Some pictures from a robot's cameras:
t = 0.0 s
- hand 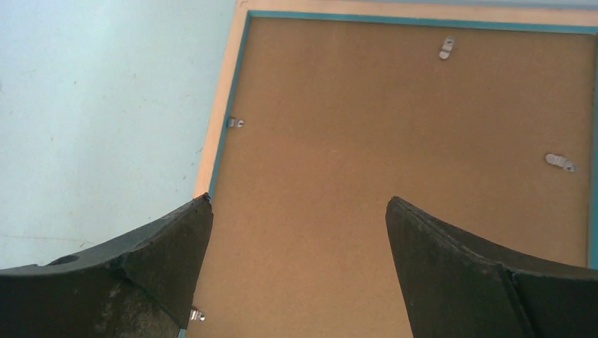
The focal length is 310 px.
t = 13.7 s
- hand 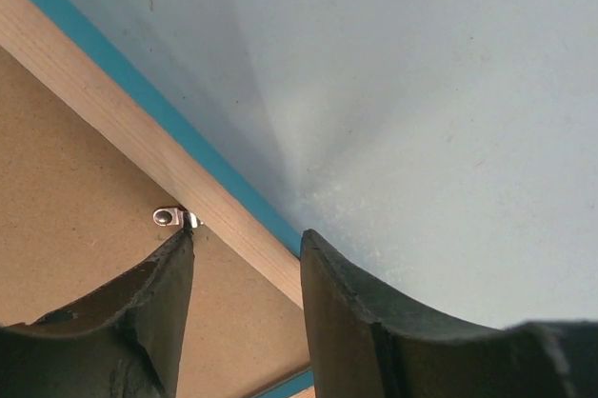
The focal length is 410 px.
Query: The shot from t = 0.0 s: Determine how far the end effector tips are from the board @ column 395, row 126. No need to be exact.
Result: 155 millimetres
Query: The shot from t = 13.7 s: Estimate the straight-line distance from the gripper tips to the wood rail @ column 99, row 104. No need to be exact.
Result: 67 millimetres
